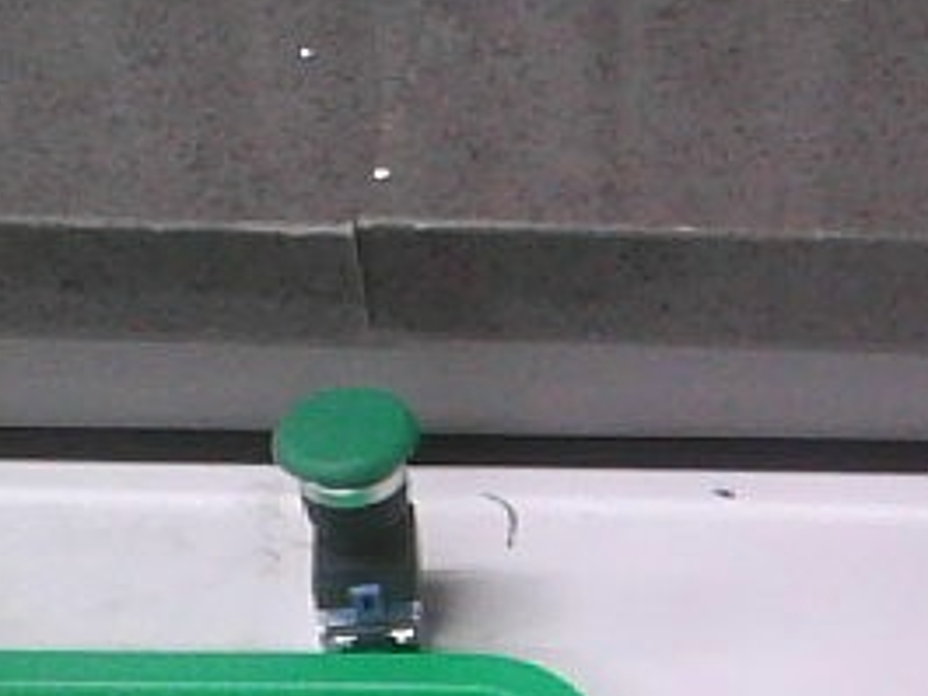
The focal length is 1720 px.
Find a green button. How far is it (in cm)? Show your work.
Location: (344, 438)
Edges: (274, 438), (418, 438)
Size in the image = 418 - 274 = 144 px
Actual size ~ 3.7 cm
Depth = focal length * actual size / size in the image = 1720 * 3.7 / 144 = 44.2 cm
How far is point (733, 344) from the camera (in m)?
0.534
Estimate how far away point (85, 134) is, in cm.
53.4
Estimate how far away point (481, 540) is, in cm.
53.8
